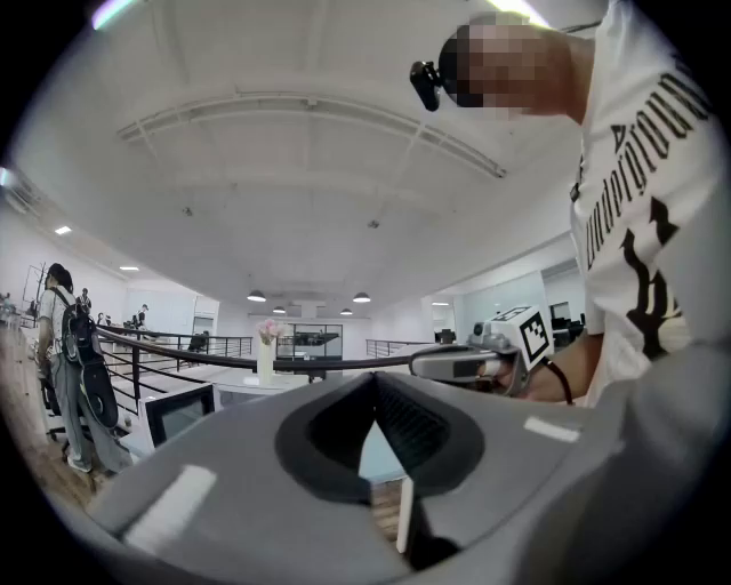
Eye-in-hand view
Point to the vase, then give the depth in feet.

column 266, row 354, 2 feet

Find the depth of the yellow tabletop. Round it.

I can't find the yellow tabletop in this picture.

